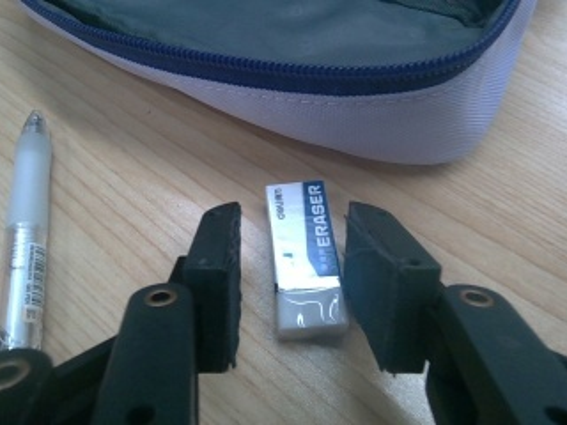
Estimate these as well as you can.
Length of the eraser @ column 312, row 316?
4.3cm
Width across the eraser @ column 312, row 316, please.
1.6cm
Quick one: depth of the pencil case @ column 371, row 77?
9.0cm
